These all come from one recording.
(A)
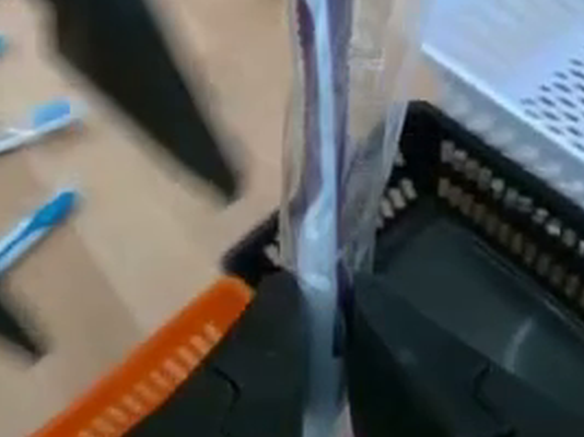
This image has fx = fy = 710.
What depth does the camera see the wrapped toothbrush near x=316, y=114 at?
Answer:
Roughly 0.089 m from the viewpoint.
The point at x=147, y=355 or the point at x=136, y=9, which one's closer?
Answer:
The point at x=136, y=9 is closer to the camera.
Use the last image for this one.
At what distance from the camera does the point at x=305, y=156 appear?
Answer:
Roughly 0.091 m.
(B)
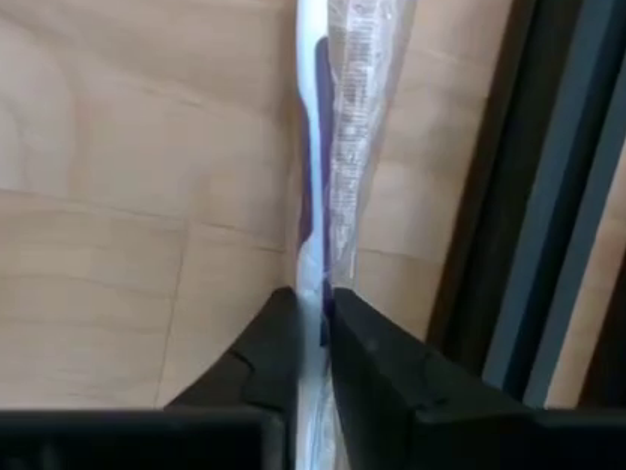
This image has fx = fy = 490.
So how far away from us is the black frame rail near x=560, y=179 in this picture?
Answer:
Maybe 0.094 m.
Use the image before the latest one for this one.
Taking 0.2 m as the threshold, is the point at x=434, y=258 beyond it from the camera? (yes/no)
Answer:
yes
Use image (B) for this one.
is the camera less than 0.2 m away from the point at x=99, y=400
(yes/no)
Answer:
yes
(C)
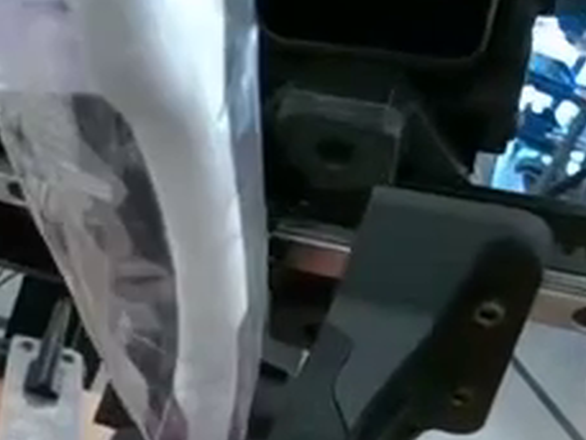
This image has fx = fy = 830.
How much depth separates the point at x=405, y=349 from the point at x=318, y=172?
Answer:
0.029 m.
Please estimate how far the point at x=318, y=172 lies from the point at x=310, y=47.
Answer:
About 0.024 m.
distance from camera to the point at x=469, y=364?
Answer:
Around 0.160 m.
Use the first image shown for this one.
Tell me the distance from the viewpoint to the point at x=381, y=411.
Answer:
0.081 m or so.
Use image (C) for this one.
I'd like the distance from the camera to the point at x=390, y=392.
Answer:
About 0.141 m from the camera.
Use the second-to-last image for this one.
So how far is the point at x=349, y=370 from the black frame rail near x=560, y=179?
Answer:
Around 0.053 m.
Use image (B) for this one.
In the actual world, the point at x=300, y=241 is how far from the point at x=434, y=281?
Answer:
I get 0.033 m.
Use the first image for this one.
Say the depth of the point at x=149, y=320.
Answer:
0.340 m, roughly.
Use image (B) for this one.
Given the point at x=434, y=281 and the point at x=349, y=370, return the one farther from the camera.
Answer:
Probably the point at x=434, y=281.
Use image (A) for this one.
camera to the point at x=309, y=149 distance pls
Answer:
Looks like 0.091 m.
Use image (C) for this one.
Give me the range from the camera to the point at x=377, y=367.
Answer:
Approximately 0.138 m.
